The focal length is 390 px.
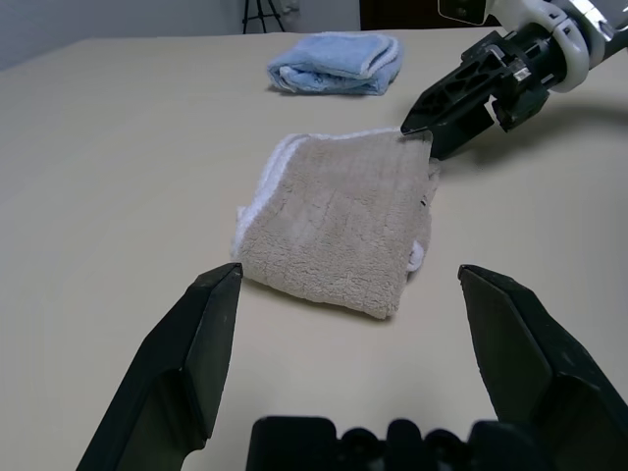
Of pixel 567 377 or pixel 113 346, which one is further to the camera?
pixel 113 346

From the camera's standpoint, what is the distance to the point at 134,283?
28.7 centimetres

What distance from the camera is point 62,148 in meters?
0.505

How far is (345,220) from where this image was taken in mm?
254

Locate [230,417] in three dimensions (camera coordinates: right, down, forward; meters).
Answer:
(-0.043, 0.093, 0.199)

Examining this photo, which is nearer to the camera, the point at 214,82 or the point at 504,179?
the point at 504,179

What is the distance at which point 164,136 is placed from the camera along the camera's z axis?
480 millimetres

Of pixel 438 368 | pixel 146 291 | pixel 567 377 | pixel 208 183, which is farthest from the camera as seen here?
pixel 208 183

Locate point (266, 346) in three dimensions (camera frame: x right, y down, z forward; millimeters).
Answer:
(-28, 64, 227)

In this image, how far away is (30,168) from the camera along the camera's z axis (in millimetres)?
476

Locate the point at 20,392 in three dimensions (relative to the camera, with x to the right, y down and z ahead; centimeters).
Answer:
(-17.7, 9.3, 23.0)

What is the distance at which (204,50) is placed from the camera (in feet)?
2.545

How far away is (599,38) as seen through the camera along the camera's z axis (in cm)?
26.5

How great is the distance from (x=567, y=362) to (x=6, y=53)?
1287 mm

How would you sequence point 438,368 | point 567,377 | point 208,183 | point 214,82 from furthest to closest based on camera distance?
point 214,82 → point 208,183 → point 438,368 → point 567,377

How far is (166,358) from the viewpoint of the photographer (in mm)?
76

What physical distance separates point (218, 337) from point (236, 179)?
295 millimetres

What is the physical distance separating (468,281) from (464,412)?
10.4cm

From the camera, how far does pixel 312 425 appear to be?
6.0 cm

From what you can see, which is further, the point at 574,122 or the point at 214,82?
the point at 214,82

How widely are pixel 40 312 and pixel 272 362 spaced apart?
188 millimetres

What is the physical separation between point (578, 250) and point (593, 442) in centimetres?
22.3

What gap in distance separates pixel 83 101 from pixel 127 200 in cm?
38.9
